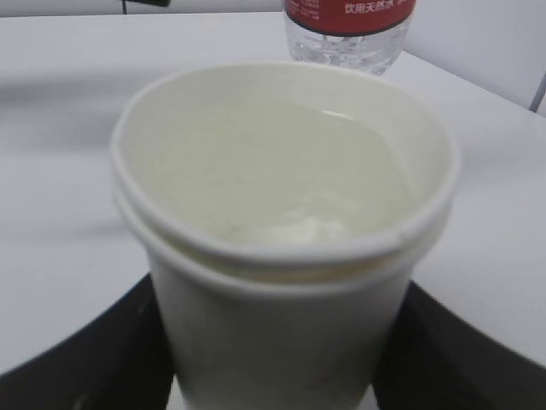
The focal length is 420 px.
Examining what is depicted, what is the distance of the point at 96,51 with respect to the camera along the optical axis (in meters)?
0.48

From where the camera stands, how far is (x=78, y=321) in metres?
0.17

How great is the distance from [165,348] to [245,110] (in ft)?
0.20

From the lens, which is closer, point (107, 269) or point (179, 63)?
point (107, 269)

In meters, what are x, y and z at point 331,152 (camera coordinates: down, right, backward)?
(-0.010, 0.015, -0.110)

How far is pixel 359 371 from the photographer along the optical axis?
0.09 metres

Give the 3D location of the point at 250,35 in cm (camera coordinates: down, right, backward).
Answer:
(-21.5, -3.4, -58.6)

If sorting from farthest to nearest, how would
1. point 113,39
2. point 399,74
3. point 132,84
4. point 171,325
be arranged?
point 113,39, point 399,74, point 132,84, point 171,325

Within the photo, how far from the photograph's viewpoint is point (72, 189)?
0.813 feet

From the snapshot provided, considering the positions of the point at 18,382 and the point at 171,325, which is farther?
the point at 171,325

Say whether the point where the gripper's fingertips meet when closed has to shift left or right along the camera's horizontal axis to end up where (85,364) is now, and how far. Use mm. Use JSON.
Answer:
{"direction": "left", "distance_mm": 29}

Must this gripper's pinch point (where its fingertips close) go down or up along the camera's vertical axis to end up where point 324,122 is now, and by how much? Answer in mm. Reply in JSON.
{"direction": "up", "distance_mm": 43}

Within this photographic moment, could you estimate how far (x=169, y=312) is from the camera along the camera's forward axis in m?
0.09

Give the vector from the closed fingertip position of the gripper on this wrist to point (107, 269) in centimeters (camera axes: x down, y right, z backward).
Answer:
(1.1, -7.5, -7.0)

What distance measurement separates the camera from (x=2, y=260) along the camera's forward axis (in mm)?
197

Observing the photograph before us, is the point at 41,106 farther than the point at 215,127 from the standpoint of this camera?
Yes

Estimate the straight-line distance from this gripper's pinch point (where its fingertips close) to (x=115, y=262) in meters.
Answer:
0.10

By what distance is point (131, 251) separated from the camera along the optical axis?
20.2 cm

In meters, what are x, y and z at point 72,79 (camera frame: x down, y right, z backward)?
(-0.104, -0.193, -0.402)

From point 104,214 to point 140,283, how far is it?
5.69 inches

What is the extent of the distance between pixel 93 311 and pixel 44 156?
0.15m

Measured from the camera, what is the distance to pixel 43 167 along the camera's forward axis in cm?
26.7

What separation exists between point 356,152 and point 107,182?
19.2cm

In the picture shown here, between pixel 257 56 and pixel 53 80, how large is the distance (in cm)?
22.4

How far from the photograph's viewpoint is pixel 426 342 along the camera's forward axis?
0.07 meters

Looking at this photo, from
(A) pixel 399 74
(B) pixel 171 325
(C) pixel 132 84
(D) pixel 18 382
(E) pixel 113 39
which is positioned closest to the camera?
(D) pixel 18 382

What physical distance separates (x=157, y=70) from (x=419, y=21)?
0.32 metres
